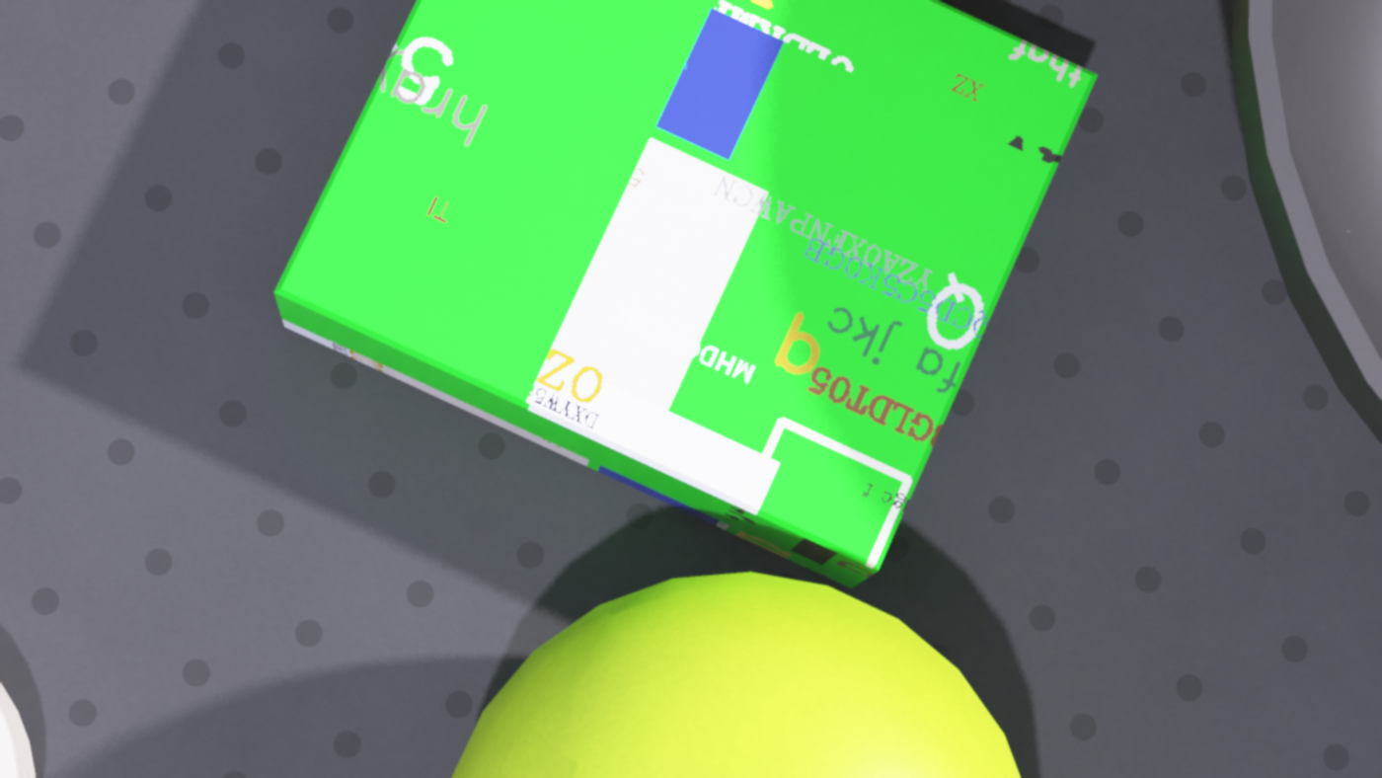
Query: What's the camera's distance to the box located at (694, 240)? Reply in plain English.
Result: The box located at (694, 240) is at a depth of 427 mm.
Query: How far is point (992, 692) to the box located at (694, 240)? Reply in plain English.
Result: Point (992, 692) and the box located at (694, 240) sit about 82 mm from each other.
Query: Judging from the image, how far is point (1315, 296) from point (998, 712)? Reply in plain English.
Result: The vector from point (1315, 296) to point (998, 712) has a length of 91 mm.
